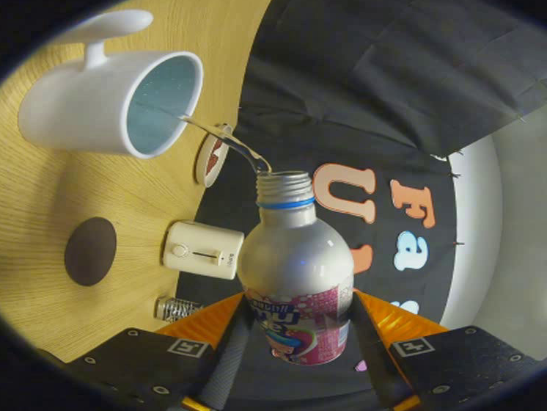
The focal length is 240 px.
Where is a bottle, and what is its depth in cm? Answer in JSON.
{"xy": [293, 260], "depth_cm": 10.5}
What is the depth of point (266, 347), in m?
0.710
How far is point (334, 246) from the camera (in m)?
0.113
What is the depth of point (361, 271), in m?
0.877
